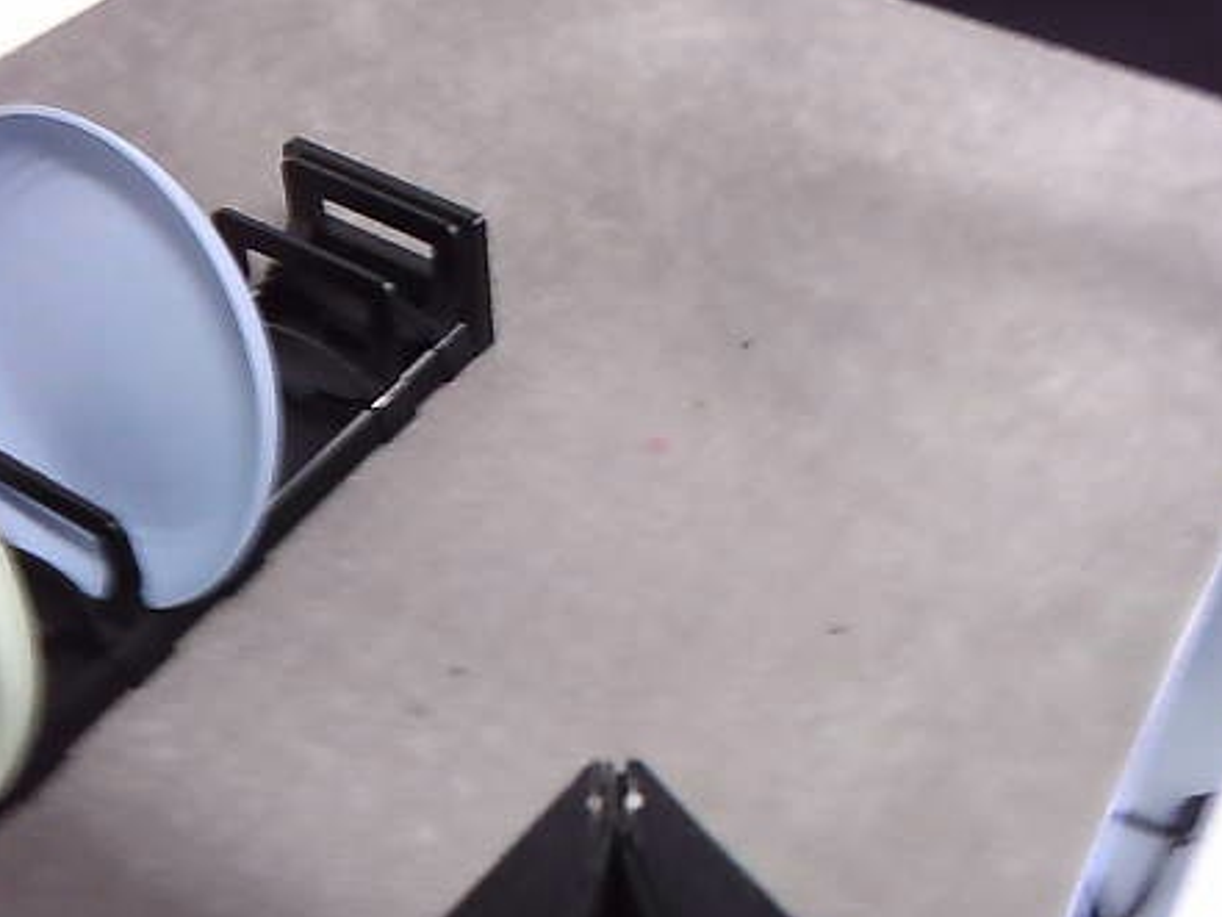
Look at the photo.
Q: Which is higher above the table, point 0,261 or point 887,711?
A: point 0,261
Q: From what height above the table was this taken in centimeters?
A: about 44.7 centimetres
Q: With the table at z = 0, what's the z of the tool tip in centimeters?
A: about 32.7 centimetres
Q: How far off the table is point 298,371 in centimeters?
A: about 1.5 centimetres
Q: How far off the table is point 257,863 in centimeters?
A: about 0.0 centimetres
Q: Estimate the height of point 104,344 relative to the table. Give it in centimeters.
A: about 9.5 centimetres
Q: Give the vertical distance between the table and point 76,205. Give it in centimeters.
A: about 14.3 centimetres
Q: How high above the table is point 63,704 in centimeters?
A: about 1.8 centimetres
